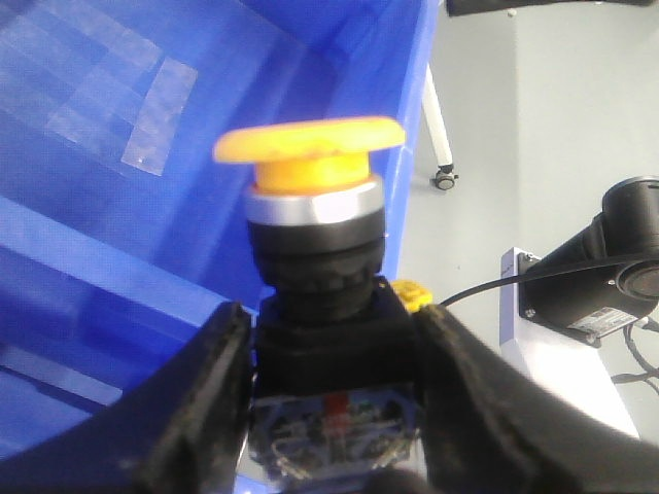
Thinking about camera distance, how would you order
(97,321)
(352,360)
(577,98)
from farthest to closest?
(577,98)
(97,321)
(352,360)

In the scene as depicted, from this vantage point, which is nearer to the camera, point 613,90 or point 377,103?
point 377,103

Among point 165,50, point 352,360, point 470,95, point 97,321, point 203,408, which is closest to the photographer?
point 203,408

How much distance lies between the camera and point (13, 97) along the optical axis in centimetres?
36.1

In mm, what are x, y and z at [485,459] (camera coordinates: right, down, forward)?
(23, 35, 76)

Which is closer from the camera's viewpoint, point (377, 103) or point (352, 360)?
point (352, 360)

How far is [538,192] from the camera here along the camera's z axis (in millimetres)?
1782

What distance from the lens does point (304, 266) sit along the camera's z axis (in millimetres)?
99

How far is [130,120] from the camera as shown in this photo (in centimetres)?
40.2

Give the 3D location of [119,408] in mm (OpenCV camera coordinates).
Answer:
(-31, 27, 75)

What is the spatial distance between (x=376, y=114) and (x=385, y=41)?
119mm

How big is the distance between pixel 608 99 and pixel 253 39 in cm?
225.4

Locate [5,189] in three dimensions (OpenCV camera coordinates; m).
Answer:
(-0.209, -0.022, 0.328)

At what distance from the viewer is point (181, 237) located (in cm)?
37.4

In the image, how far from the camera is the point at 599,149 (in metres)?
2.064

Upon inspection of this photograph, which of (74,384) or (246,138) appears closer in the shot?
(246,138)

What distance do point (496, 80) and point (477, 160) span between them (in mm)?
485

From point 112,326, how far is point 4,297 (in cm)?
4.9

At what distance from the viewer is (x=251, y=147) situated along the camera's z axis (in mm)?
89

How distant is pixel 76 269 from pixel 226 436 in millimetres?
101

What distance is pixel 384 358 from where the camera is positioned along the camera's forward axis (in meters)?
0.105

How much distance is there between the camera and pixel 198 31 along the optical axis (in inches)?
19.18

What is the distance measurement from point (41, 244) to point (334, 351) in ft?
0.378
